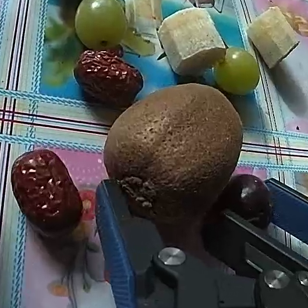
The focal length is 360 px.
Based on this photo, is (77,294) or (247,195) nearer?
(77,294)

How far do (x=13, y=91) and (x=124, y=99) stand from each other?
0.046 metres

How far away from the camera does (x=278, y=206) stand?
0.549 ft

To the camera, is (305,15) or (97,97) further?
(305,15)

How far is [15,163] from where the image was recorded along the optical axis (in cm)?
11.6

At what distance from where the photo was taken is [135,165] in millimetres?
117

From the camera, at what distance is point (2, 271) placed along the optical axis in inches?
4.50

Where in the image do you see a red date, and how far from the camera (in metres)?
(46, 191), 0.113 metres

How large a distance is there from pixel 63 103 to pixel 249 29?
13.0cm

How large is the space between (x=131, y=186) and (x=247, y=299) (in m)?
0.056

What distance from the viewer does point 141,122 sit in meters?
0.120

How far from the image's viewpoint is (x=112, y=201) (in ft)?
0.366

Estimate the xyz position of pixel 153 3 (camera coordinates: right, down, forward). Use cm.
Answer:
(0.3, -8.3, 19.0)

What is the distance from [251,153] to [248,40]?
7.8 centimetres

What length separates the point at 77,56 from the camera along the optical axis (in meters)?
0.156

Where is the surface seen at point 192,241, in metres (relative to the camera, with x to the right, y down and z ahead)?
(0.018, 0.038, 0.153)

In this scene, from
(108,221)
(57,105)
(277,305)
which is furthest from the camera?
(57,105)

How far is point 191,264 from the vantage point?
8.6 cm

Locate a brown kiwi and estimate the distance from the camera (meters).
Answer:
(173, 147), 0.116 meters
